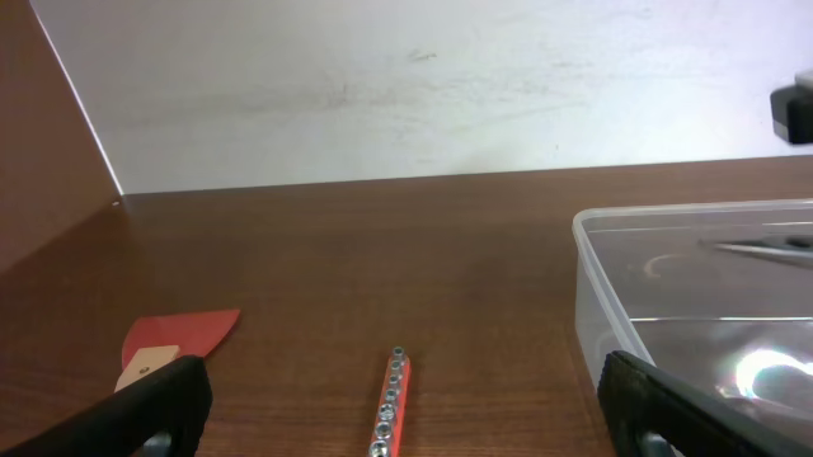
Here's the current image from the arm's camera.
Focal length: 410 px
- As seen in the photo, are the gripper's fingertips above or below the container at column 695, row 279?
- Below
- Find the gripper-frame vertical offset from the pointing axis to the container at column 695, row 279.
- Down by 101 millimeters
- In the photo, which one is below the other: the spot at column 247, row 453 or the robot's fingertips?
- The spot at column 247, row 453
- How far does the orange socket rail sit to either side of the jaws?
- Left by 11 millimeters
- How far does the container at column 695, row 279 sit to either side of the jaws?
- Right by 221 millimeters
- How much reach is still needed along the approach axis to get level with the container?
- 195 millimeters
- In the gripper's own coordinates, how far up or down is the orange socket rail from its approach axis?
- Down by 144 millimeters
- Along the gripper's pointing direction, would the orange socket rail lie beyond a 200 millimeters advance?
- No
